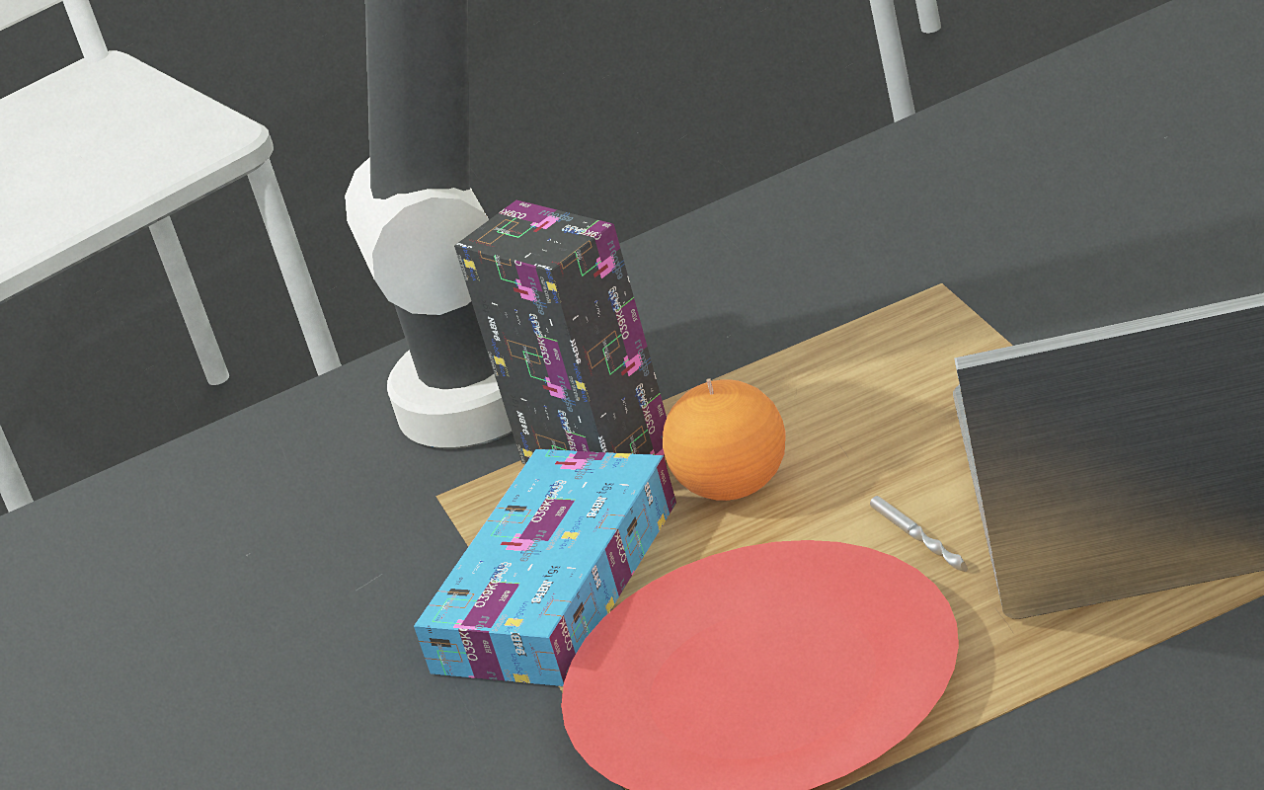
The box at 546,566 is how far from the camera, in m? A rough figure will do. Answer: 1.6
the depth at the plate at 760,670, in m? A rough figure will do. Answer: 1.5
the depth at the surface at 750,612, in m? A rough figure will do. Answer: 1.6
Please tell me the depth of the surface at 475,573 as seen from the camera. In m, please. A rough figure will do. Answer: 1.6
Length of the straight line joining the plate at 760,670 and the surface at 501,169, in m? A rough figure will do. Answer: 2.2
